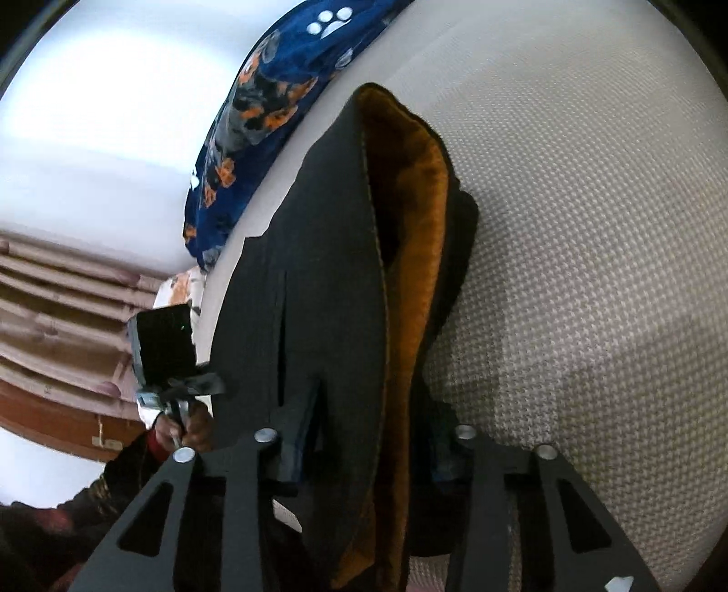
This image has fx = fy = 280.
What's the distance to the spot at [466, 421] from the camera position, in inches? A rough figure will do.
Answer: 4 in.
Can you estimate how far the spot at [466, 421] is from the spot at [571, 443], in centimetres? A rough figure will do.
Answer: 4 cm.
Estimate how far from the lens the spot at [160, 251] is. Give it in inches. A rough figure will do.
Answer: 38 in.
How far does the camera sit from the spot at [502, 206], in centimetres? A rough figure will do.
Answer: 10 cm.
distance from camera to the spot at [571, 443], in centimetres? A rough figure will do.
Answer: 6 cm.
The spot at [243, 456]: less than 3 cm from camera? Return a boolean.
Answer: False
